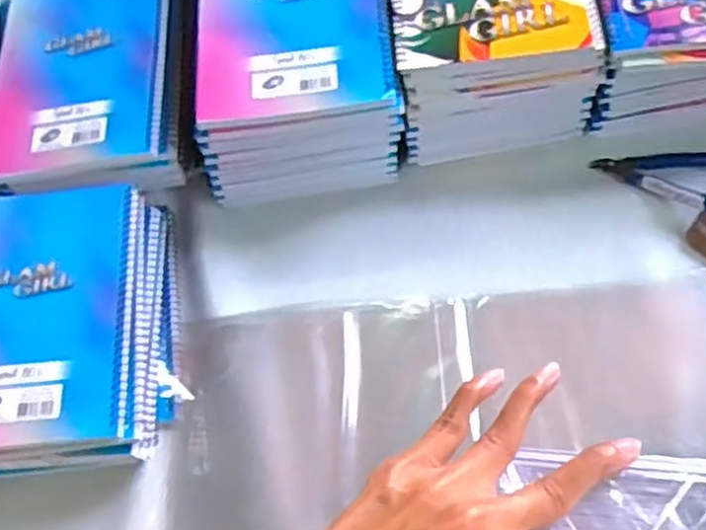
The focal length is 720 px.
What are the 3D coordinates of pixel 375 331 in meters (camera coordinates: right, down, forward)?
(0.020, 0.055, 0.588)

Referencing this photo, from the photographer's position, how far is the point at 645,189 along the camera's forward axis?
1.981ft

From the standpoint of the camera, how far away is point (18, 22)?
709mm

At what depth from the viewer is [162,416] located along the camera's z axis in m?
0.559

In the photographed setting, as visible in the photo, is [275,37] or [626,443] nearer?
[626,443]

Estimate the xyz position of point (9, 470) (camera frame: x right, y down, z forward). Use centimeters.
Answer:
(-24.1, 14.7, 52.3)

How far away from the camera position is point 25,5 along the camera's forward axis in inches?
28.12

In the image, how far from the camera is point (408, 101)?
1.890 feet

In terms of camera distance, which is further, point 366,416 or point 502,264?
point 502,264

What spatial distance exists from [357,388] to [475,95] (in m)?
0.248

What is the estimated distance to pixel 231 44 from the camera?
590 mm

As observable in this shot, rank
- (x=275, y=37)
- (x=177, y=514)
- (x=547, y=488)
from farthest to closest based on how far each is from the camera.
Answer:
(x=275, y=37), (x=177, y=514), (x=547, y=488)

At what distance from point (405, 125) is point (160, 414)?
29.7cm

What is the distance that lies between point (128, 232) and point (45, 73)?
0.204 m

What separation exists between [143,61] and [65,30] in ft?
0.375

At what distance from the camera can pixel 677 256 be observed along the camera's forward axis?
584mm

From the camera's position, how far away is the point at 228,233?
64.5 centimetres

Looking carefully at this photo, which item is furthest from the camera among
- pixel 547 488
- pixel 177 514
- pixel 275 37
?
pixel 275 37

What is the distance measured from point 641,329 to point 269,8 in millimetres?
390

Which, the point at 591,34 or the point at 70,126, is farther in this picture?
the point at 70,126

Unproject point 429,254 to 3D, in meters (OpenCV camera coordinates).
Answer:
(0.068, -0.008, 0.630)

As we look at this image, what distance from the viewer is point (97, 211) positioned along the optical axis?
573 millimetres

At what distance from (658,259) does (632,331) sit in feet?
0.247
